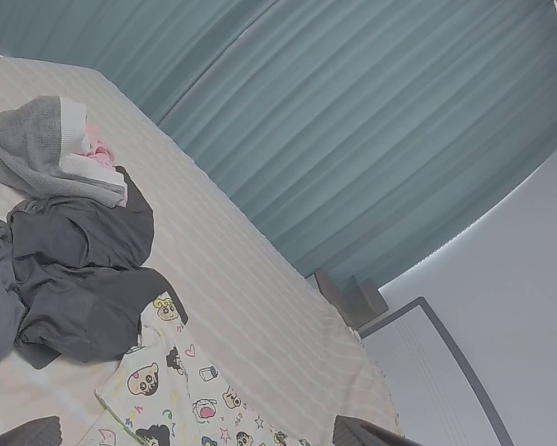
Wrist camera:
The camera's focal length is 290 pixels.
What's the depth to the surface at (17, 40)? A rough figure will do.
1.2 m

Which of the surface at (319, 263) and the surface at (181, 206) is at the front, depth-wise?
the surface at (181, 206)

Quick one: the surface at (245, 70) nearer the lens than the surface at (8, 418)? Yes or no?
no

